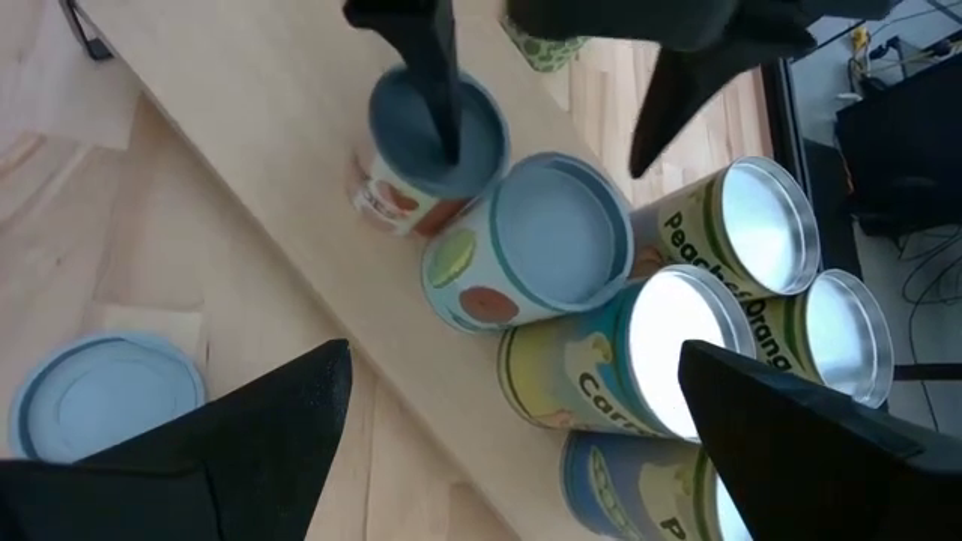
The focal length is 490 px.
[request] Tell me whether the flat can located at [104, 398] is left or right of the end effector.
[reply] left
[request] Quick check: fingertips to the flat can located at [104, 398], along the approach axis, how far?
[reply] 0.070 m.
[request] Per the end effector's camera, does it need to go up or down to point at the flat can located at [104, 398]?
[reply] In the picture, down.
